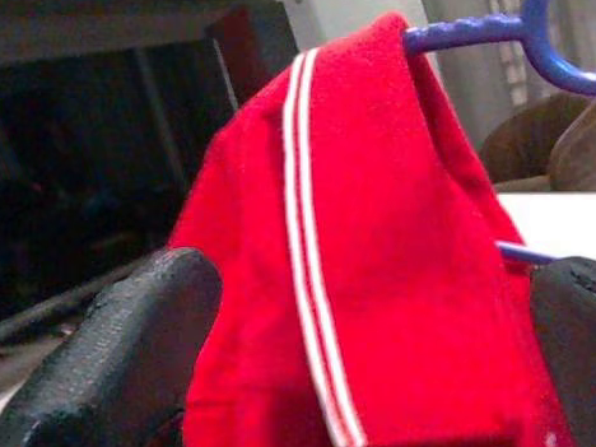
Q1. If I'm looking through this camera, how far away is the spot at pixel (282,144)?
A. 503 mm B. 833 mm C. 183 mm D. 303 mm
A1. C.

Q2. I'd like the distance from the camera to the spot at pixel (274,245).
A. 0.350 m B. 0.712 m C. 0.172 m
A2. C.

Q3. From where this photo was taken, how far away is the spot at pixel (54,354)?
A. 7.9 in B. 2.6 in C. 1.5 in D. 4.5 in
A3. B.

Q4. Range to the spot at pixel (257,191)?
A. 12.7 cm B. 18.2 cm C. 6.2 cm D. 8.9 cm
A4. B.

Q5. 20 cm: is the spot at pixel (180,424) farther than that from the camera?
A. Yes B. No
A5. B.

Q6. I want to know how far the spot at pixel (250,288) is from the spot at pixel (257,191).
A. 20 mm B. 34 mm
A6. B.

